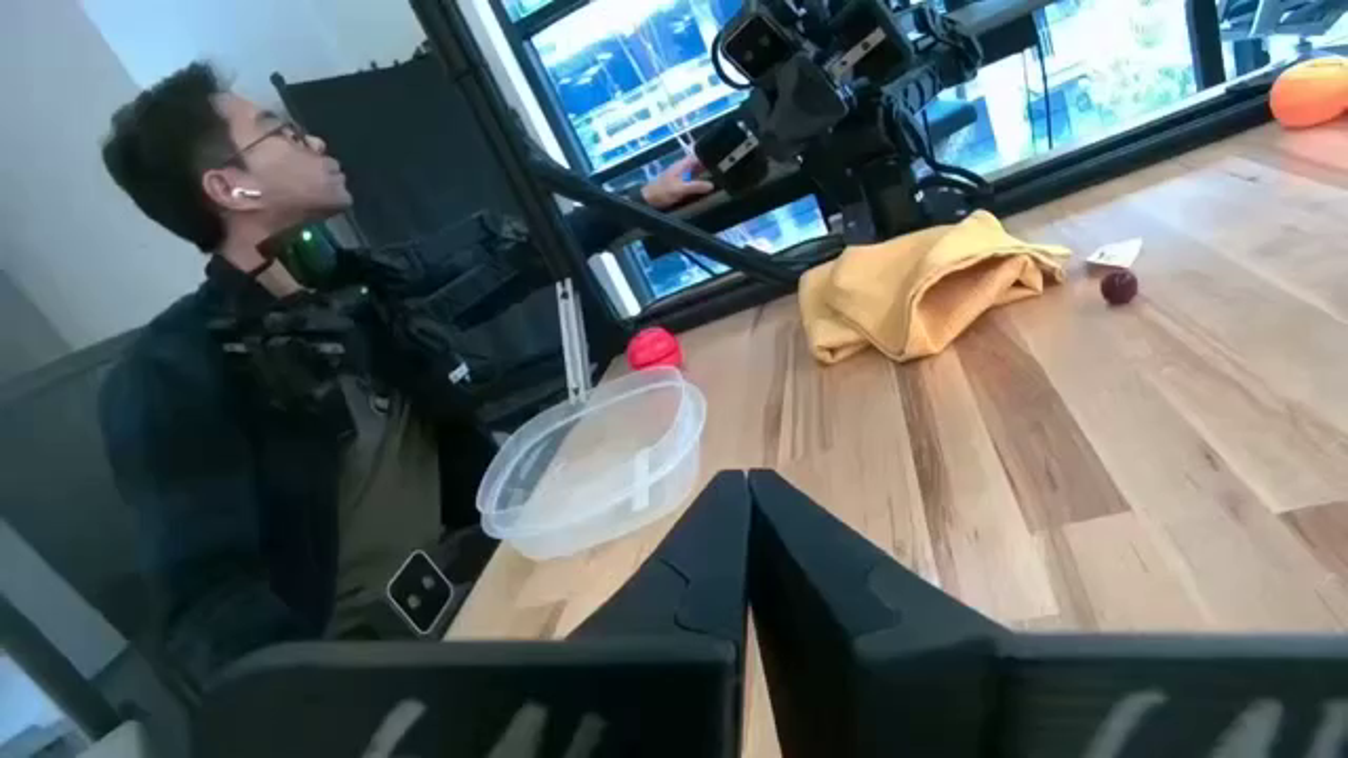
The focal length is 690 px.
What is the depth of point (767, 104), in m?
0.549
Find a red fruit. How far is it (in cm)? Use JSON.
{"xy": [1121, 283], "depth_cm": 46.3}
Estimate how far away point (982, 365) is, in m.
0.471
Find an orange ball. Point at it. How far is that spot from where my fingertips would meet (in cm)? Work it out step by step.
Where the fingertips would meet: at (751, 497), depth ≈ 10.9 cm
Orange ball: at (1309, 97), depth ≈ 57.4 cm
Ahead = object depth - fingertip depth = 57.4 - 10.9 = 46.5 cm
Right of the fingertips ≈ 51.7 cm
Down from the fingertips ≈ -25.8 cm
Straight-line distance = √(ahead² + right² + down²) = √(46.5² + 51.7² + (-25.8)²) = 74.2 cm
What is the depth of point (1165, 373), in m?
0.380
